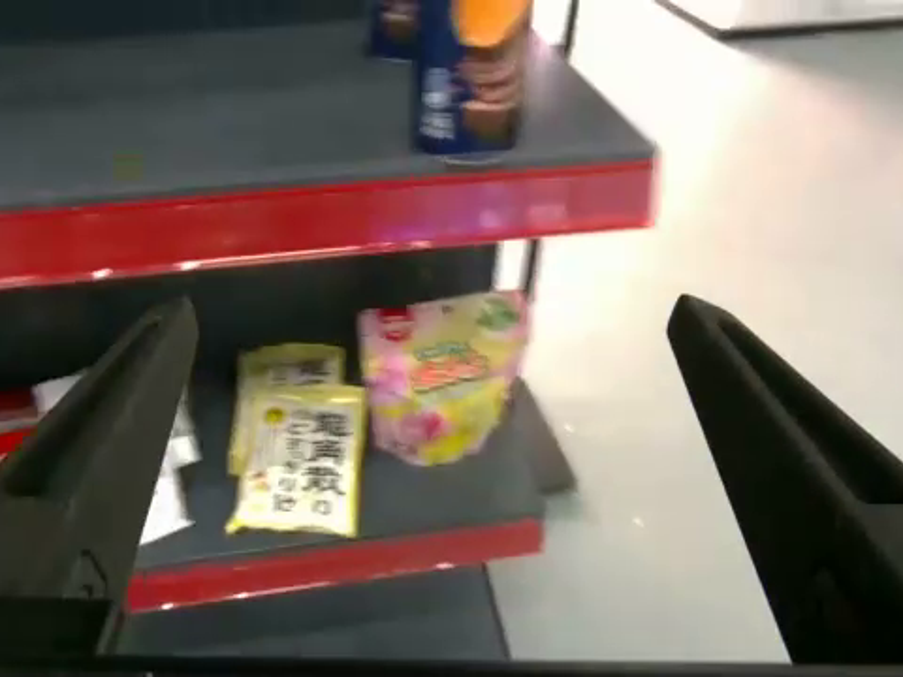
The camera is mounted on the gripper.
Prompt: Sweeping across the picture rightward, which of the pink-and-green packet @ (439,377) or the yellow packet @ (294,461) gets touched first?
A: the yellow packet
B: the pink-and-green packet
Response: A: the yellow packet

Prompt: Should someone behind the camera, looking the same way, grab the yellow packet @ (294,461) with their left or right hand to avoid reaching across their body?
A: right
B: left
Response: B: left

